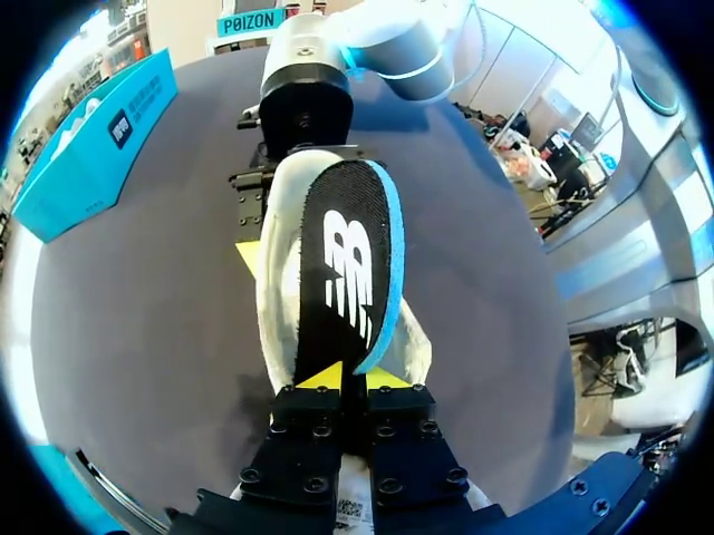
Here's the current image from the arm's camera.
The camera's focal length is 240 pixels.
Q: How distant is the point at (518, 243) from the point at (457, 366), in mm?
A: About 203 mm
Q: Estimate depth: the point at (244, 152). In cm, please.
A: About 25.7 cm
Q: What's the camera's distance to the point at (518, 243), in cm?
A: About 27.9 cm
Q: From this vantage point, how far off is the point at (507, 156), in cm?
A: About 155.8 cm
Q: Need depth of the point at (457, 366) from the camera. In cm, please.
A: About 20.5 cm
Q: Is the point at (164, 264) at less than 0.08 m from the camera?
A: No
